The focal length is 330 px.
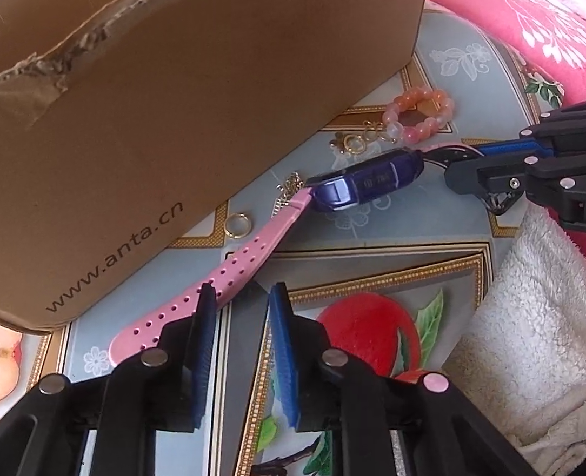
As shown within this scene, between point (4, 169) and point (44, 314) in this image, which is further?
point (44, 314)

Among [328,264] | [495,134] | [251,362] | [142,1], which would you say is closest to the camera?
[142,1]

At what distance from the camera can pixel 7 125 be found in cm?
5.5

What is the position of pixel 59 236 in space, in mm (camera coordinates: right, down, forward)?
(-79, 1, 93)

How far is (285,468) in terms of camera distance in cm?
10.8

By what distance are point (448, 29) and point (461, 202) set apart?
0.582 ft

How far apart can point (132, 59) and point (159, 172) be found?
1.88 inches

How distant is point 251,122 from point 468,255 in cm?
12.1

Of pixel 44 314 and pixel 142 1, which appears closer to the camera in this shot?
pixel 142 1

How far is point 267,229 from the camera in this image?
14.0 centimetres

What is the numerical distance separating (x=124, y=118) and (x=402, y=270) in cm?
12.8

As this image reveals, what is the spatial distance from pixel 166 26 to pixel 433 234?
0.472 ft

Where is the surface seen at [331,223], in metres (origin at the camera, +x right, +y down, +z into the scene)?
(0.018, -0.007, 0.157)

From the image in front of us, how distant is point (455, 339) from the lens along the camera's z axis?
13.4 cm

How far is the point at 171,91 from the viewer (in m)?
0.09

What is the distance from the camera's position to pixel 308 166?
172 mm

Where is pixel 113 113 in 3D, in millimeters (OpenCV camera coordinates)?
(-50, -35, 79)

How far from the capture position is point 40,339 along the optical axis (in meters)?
0.12

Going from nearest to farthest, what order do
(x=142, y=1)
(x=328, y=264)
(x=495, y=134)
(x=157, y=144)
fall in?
(x=142, y=1) → (x=157, y=144) → (x=328, y=264) → (x=495, y=134)

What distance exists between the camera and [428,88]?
196 mm

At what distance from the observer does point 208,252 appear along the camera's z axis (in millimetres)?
150

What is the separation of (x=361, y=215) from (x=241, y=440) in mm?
114

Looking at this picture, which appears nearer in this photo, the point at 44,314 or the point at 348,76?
the point at 44,314
